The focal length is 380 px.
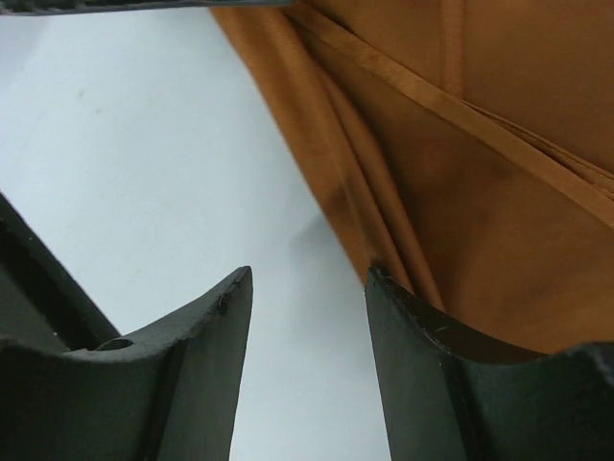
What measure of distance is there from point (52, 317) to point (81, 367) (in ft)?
0.867

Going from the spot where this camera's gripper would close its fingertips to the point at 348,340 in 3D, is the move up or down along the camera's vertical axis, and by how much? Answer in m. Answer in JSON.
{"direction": "down", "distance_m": 0.042}

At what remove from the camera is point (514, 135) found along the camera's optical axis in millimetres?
148

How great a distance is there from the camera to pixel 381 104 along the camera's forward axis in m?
0.165

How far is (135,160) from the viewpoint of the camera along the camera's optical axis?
218 mm

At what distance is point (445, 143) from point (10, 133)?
271 millimetres

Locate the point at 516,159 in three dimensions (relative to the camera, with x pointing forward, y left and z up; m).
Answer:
(0.150, -0.083, 0.027)

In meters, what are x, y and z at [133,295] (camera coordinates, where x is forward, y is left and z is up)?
(0.232, 0.111, -0.042)

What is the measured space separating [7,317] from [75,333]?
0.186 feet

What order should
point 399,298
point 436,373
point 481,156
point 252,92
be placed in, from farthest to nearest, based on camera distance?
1. point 252,92
2. point 481,156
3. point 399,298
4. point 436,373

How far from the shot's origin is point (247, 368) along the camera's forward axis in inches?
8.57

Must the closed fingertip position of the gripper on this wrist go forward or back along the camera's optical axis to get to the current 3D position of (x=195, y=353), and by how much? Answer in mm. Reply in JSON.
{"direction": "back", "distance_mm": 72}

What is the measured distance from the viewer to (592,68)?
14.4 centimetres

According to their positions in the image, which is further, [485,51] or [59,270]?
[59,270]

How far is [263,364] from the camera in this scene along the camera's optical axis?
21.4 cm

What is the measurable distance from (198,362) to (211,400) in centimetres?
1.6

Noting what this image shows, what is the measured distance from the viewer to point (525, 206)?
154 mm

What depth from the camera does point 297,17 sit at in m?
0.168

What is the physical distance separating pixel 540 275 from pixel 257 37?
160 millimetres

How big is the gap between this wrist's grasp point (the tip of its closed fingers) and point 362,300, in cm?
5.3

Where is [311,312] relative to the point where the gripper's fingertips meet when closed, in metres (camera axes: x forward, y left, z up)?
(0.051, -0.001, -0.028)

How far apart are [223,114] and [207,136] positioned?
15 mm

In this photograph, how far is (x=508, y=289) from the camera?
16.0cm

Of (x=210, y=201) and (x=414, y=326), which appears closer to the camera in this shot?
(x=414, y=326)

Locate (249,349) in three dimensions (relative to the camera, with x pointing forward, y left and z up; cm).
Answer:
(21.5, 3.6, -7.0)

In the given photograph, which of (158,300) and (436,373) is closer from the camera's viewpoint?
(436,373)

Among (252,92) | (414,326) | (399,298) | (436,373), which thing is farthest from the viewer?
(252,92)
